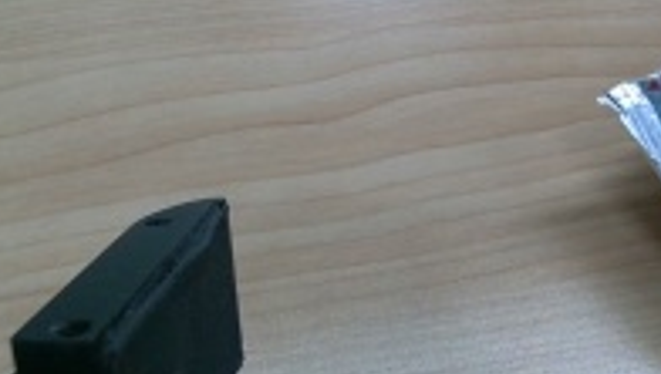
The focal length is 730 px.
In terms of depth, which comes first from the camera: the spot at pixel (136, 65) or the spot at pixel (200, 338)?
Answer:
spot at pixel (200, 338)
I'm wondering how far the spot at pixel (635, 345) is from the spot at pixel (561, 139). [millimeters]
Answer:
59
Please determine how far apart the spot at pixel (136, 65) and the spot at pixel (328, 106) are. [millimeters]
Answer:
49
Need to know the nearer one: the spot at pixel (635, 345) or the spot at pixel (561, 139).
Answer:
spot at pixel (635, 345)
